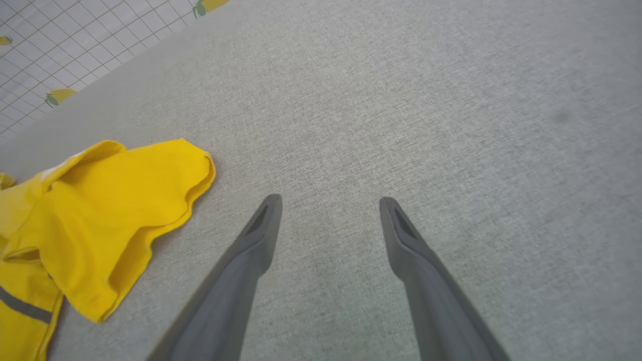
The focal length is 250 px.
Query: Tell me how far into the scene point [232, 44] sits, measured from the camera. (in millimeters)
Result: 239 mm
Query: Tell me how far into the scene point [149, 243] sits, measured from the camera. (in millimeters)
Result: 152 mm
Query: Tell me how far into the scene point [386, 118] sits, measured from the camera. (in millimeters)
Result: 153 mm
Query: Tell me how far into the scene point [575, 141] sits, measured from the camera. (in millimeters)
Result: 120 mm
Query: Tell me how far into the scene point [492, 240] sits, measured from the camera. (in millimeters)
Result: 113 mm
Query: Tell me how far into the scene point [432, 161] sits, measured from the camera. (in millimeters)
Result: 135 mm
